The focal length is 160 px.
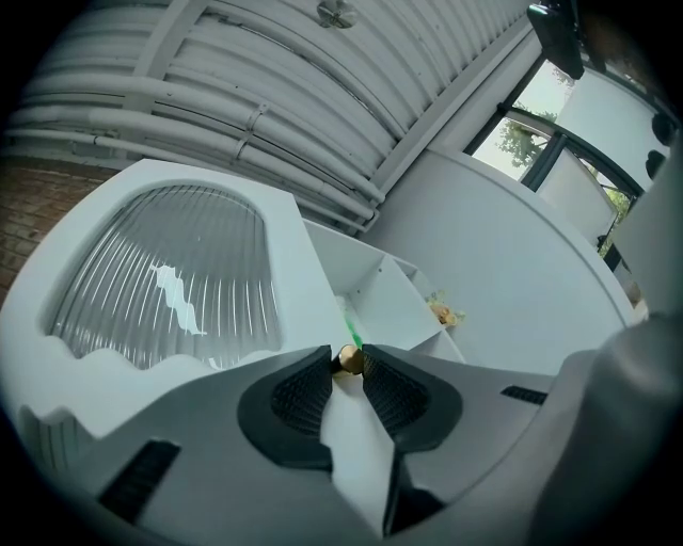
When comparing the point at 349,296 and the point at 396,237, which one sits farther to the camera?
the point at 396,237

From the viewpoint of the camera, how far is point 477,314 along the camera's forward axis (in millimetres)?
744

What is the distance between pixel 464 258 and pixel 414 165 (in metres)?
0.918

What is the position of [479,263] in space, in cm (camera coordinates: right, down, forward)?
(80.8, -3.2, 78.2)

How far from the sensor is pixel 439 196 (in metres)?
1.023

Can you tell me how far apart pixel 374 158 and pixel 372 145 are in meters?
0.118

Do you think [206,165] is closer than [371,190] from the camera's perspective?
Yes

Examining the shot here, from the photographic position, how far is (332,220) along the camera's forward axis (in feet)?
4.134

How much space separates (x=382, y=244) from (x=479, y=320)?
89.1 centimetres

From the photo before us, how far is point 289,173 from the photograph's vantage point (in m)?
0.768

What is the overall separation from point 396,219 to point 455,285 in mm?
693

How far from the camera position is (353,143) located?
1128 millimetres

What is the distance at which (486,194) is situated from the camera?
782 millimetres

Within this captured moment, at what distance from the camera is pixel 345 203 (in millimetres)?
1049

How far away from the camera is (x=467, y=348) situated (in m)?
0.531

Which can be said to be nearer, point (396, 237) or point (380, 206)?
point (396, 237)

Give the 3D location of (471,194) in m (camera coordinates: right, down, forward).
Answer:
(0.863, -0.502, 0.856)
